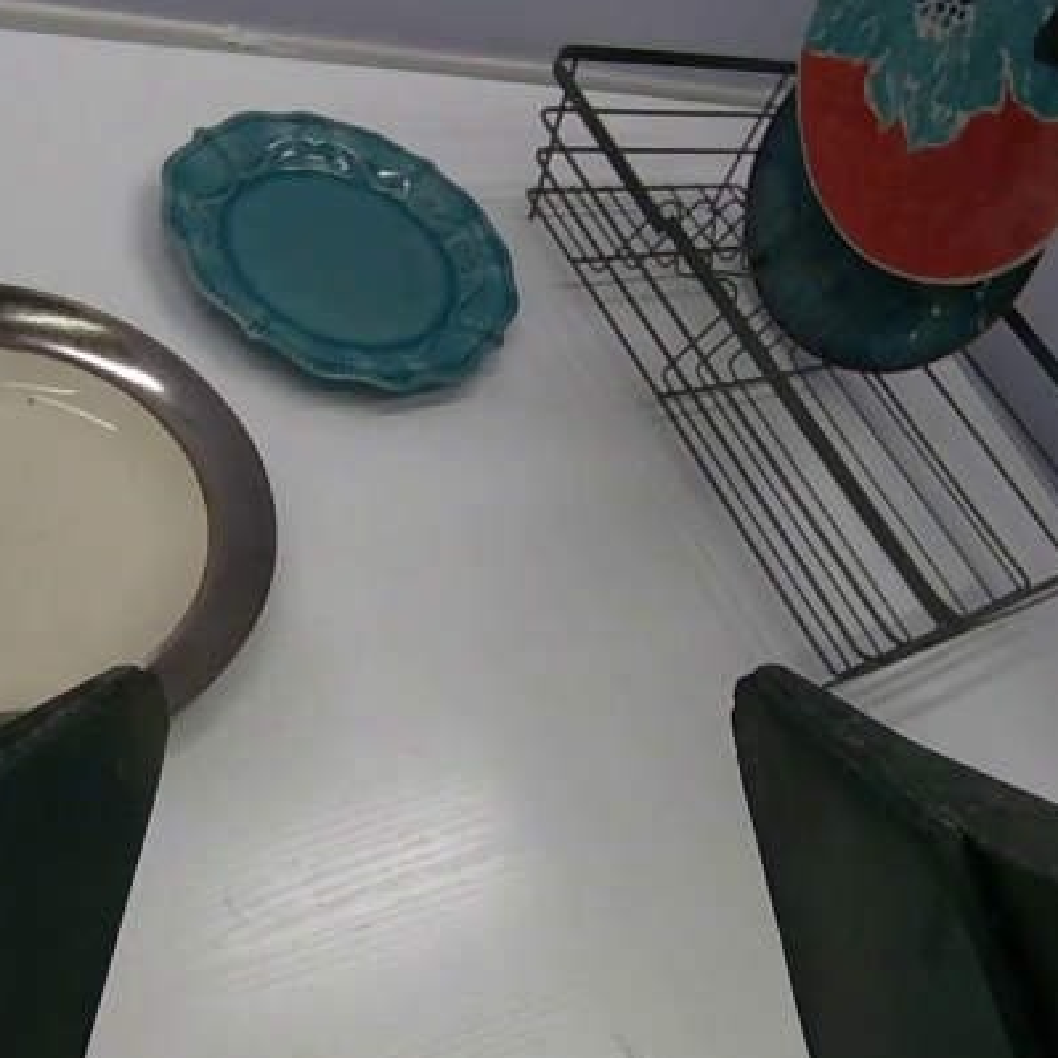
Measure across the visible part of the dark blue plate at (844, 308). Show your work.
Actual span ≈ 17.3 cm
Opposite edges: (747, 187), (971, 339)
Span in pixels = √((971 − 747)² + (339 − 187)²) = 271 px
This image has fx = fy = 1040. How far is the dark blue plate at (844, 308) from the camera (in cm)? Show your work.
Distance from the camera = focal length × actual span / span in pixels = 1040 × 17.3 / 271 = 66.4 cm
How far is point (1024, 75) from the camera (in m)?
0.53
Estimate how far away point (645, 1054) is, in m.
0.43
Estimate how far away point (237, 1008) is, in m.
0.38
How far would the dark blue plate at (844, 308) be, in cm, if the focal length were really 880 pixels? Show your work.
Distance from the camera = focal length × actual span / span in pixels = 880 × 17.3 / 271 = 56.2 cm
